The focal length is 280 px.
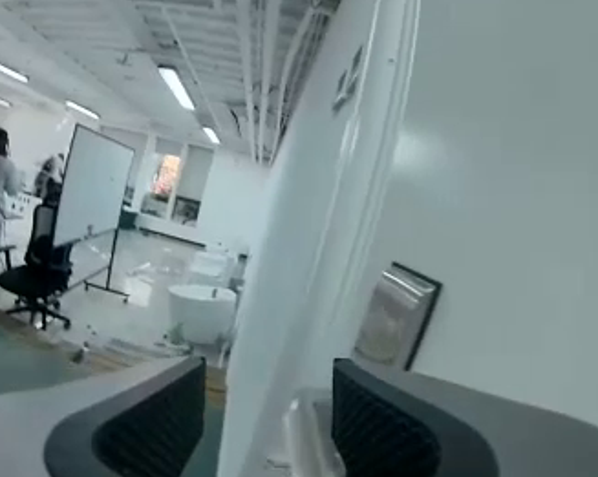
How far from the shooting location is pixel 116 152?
6.748 feet

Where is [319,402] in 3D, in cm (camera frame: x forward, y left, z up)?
(20.6, -1.8, -13.3)

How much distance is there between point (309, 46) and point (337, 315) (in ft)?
6.404

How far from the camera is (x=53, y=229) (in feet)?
4.802

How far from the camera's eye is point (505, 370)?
0.370 feet

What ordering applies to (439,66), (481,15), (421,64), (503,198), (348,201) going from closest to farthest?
(503,198)
(481,15)
(439,66)
(421,64)
(348,201)

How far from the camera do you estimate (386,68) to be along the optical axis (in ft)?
1.086

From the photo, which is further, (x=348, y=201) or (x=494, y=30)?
(x=348, y=201)

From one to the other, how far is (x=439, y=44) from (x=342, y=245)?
249 mm

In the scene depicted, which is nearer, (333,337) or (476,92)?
(476,92)

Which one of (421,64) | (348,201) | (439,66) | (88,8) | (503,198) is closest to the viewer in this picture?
(503,198)

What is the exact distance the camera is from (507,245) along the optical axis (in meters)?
0.134

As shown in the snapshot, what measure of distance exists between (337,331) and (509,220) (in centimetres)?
22.5

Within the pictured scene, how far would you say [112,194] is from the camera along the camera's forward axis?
7.318 ft

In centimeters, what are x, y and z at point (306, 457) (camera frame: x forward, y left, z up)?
(15.5, -0.8, -14.3)

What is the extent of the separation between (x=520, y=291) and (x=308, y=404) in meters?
0.166

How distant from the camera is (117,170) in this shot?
2196mm

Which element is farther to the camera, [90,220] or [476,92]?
[90,220]

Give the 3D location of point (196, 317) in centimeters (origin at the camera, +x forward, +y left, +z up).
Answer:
(237.6, 92.6, -72.8)

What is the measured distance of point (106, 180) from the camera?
6.698 feet

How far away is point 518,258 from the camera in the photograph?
125 mm

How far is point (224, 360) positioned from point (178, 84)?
278.9cm

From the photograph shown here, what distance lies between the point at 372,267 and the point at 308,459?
0.610ft
